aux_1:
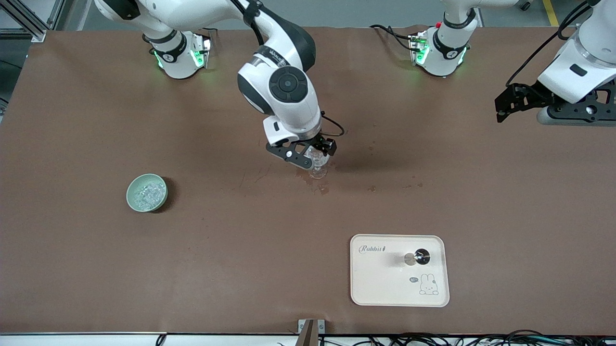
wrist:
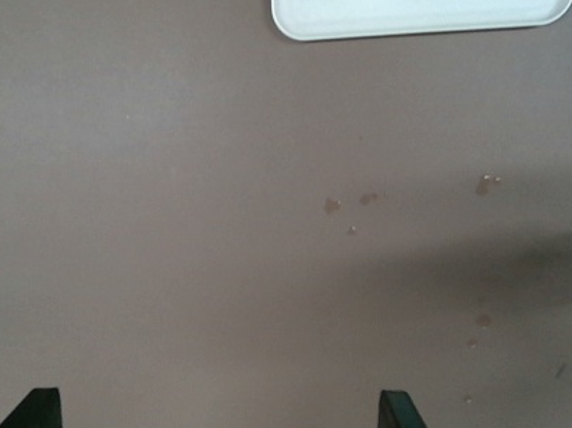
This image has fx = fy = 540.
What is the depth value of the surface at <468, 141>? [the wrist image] About 595 millimetres from the camera.
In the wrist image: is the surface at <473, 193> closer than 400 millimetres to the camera no
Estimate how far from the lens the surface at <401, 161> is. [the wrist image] Roughly 598 millimetres from the viewpoint.
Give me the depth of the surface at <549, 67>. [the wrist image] It's about 584 millimetres away.
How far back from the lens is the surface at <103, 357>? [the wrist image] Close to 628 millimetres.
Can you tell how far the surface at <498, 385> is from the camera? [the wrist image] 636 millimetres.
